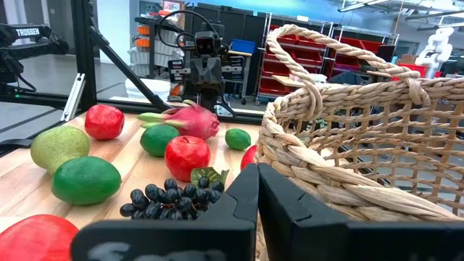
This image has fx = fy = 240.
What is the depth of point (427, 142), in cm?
26.4
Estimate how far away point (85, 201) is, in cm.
30.8
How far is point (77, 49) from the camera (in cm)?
63.1
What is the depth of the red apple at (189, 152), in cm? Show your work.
Physical span: about 7.5 cm
Opposite edges: (169, 170), (203, 141)
Span in the image = sqrt((203 - 169)^2 + (170 - 141)^2) = 45 px
Distance = focal length * physical span / span in the image = 240 * 7.5 / 45 = 40.0 cm
